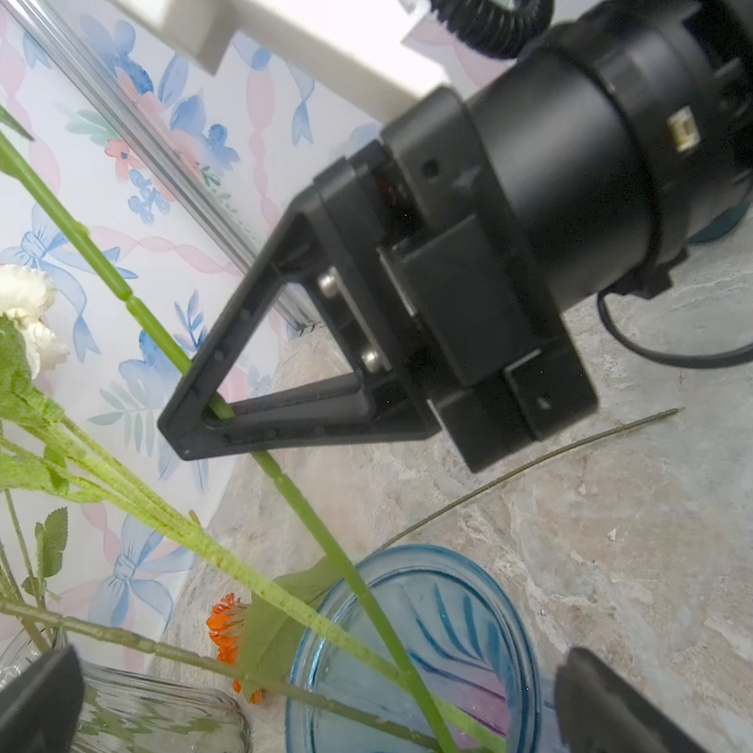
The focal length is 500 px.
What is the Euclidean distance from the gripper fingertips to the blue vase at (448, 608) in inches? Digits only.
4.8
How far should you strafe to line up with the leaf at (54, 534) in inches? Digits only. Count right as positive.
-8.4
From the tips of the fingers, how far is it to the orange bloom at (227, 617) in inches? Digits only.
17.0
